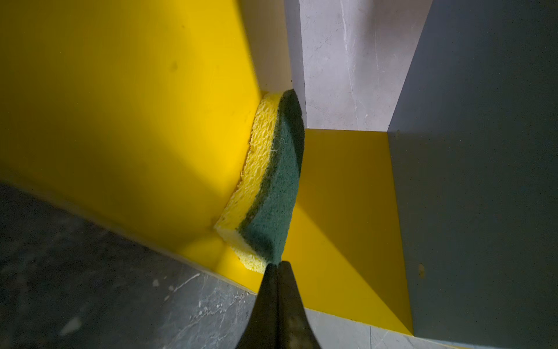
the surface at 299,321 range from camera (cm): 6.1
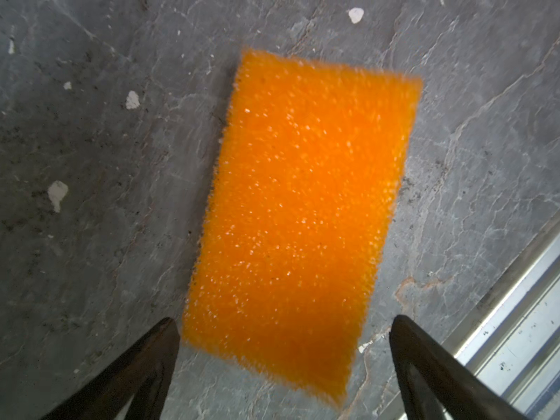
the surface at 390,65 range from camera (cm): 11.4
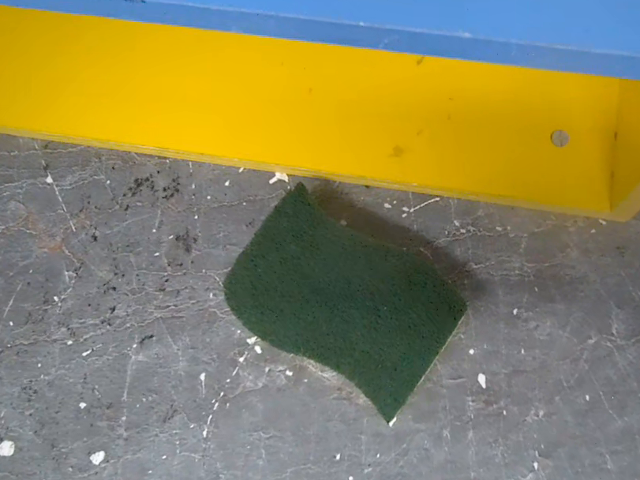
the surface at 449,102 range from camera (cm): 29.2
